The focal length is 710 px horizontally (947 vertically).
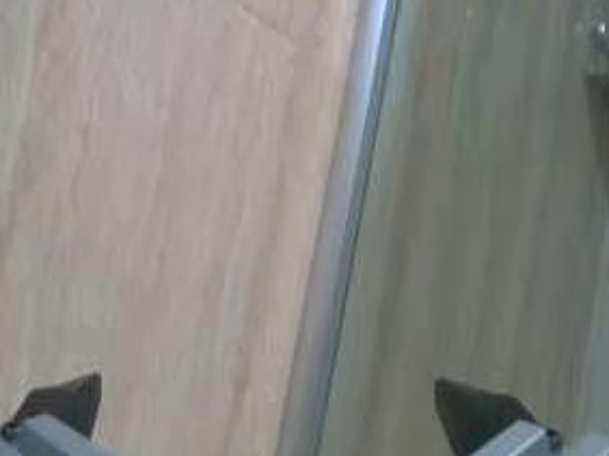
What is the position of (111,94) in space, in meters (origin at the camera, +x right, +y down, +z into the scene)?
(-0.195, -0.101, 0.685)

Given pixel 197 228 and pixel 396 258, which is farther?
pixel 396 258

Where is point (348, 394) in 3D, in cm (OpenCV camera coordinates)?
(5.0, 15.0, 87.3)

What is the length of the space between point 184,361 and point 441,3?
0.46 meters

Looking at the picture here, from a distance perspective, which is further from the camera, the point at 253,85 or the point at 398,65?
the point at 398,65

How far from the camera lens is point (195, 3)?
74.4 centimetres

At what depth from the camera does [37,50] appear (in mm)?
626

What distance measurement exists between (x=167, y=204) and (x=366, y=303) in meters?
0.28

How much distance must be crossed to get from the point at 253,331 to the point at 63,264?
25.9 cm

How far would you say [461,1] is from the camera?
0.88 m

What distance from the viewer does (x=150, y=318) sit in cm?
74.2

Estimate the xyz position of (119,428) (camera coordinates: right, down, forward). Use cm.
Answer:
(-19.5, 15.8, 73.0)

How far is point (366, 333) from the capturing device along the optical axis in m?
0.88

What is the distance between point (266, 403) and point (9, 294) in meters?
0.35

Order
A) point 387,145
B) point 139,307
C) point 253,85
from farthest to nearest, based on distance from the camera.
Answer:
point 387,145 → point 253,85 → point 139,307

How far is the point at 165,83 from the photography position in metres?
0.73

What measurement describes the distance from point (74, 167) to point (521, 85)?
1.716ft

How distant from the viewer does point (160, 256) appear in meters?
0.74

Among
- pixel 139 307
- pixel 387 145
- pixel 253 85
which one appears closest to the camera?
pixel 139 307

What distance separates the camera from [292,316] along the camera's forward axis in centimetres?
89.0

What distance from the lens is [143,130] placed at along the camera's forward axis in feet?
2.35

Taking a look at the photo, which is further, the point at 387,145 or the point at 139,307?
the point at 387,145

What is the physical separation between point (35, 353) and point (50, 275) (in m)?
0.06
